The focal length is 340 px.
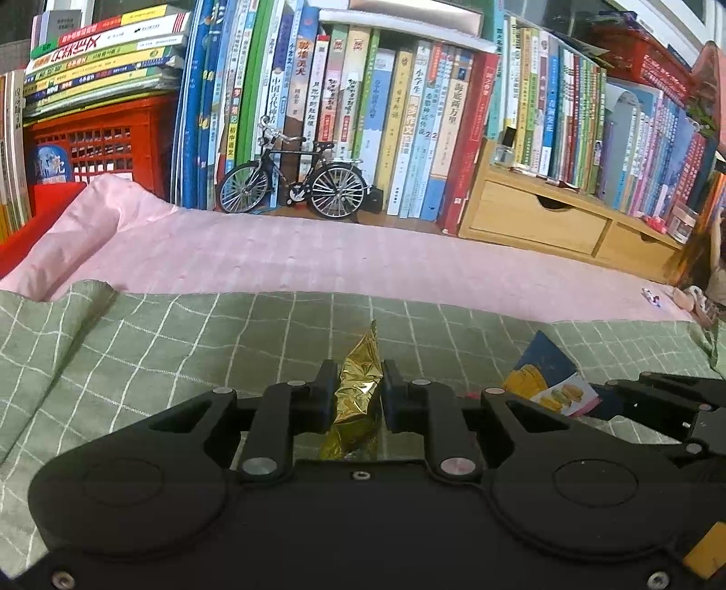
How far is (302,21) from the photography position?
0.900 feet

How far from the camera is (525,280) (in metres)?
0.342

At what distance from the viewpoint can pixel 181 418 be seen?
0.239 ft

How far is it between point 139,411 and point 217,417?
4.70 inches

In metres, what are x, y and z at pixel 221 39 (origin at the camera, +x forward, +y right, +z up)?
(0.254, -0.141, 0.250)

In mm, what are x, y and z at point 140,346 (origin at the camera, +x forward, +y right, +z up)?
(186, -143, -39)

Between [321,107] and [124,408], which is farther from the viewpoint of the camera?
[321,107]

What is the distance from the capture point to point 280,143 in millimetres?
350

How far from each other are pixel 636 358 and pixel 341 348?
0.300 m

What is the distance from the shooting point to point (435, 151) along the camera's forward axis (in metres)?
0.382

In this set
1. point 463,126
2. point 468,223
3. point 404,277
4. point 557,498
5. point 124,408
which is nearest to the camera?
point 557,498

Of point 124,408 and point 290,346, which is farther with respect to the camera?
point 290,346

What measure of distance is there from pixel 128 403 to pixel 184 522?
154mm

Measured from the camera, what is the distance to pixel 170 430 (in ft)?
0.226

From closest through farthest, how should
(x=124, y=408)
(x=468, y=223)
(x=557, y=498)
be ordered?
(x=557, y=498) < (x=124, y=408) < (x=468, y=223)

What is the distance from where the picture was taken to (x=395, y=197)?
1.379ft

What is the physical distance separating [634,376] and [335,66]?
0.441 meters

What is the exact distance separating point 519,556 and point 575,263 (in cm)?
47.0

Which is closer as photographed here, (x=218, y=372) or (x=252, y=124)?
(x=218, y=372)

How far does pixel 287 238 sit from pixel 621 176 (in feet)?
1.592

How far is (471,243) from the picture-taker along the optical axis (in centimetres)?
39.2

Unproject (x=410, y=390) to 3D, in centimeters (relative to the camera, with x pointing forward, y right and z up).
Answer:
(10.3, 1.6, -3.3)

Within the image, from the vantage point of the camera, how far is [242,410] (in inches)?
3.45
